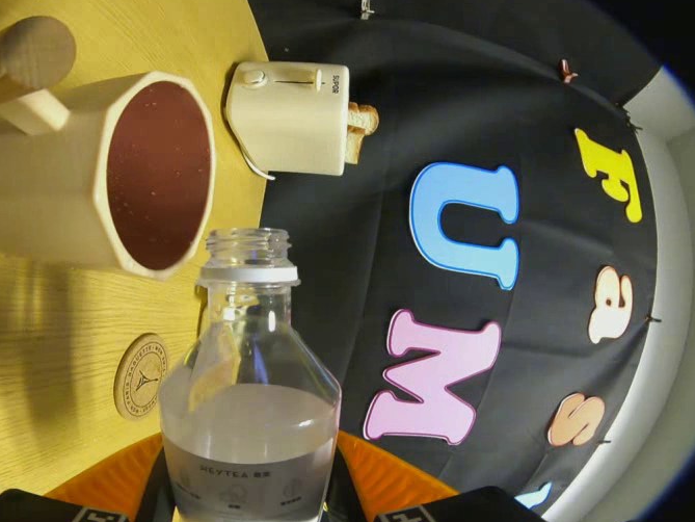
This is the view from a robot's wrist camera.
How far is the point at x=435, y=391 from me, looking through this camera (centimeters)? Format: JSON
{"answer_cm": 72.7}

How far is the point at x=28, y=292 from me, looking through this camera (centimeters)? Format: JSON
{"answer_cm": 12.3}

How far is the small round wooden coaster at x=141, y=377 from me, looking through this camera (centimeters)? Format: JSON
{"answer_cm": 22.6}

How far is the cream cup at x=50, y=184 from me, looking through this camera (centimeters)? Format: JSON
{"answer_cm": 5.3}

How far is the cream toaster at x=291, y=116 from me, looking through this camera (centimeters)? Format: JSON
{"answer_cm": 37.9}

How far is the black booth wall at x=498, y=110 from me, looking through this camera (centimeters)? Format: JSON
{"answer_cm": 81.0}

